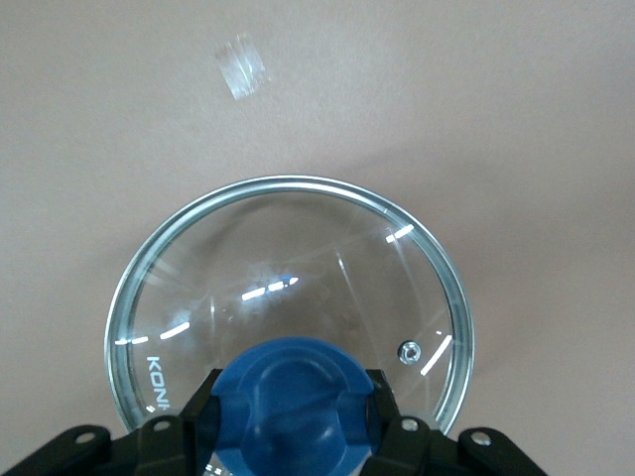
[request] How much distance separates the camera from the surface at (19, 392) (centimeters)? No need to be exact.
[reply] 25
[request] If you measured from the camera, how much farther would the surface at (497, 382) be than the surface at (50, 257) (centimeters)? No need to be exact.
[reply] 4
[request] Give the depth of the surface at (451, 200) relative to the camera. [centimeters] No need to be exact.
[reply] 25
